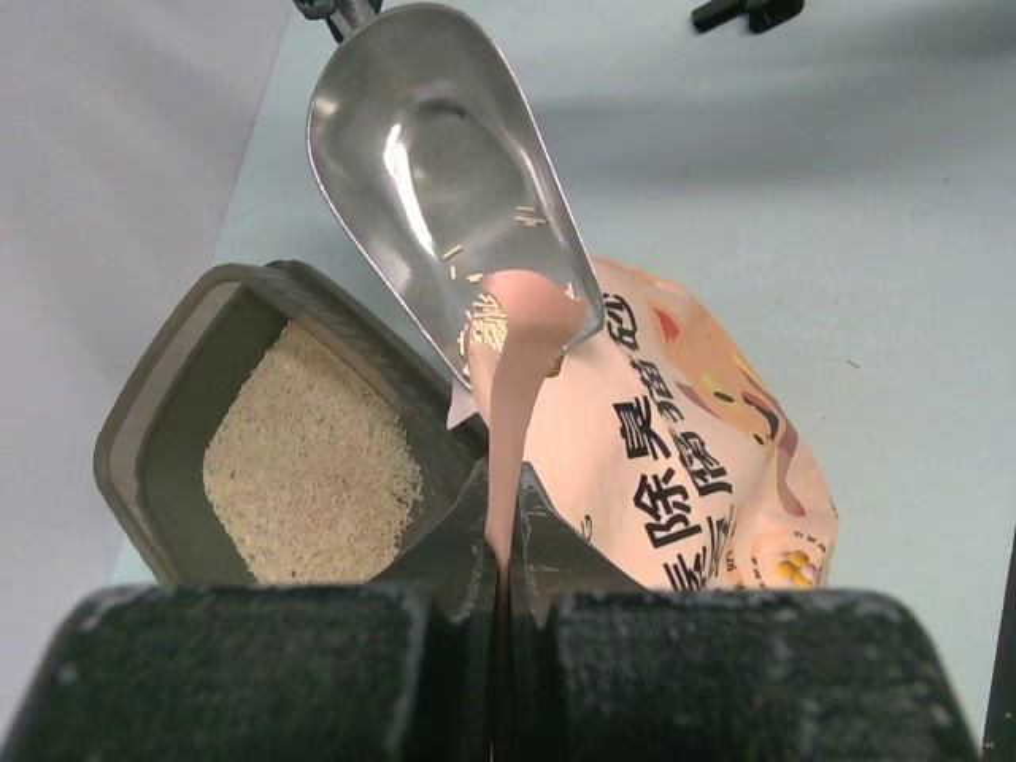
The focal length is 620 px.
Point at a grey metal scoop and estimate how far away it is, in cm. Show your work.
Pixel: (435, 175)
Endpoints: (340, 219), (540, 140)
Span in the image = √((540 - 340)² + (219 - 140)²) = 215 px
True span ≈ 8.0 cm
Depth = focal length × true span / span in the image = 620 × 8.0 / 215 = 23.1 cm
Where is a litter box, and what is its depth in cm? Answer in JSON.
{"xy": [178, 396], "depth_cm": 53.6}
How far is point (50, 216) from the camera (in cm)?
52.8
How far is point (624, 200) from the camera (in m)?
0.454
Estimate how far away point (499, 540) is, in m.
0.094
